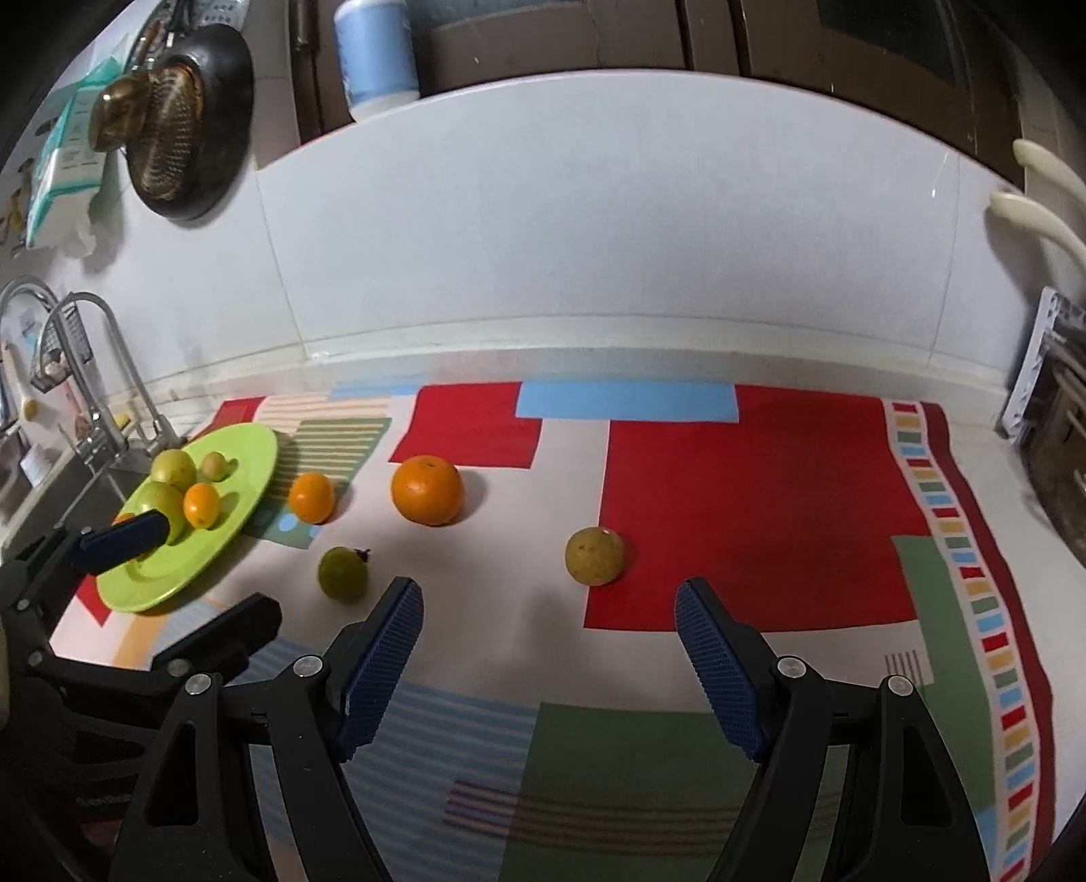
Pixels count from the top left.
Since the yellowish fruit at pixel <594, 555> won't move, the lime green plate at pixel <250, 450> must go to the right in the image to meet it.
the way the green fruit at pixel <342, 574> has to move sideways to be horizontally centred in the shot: right.
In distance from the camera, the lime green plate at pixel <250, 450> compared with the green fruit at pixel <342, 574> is farther.
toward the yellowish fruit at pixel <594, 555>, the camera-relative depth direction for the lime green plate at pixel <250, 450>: closer
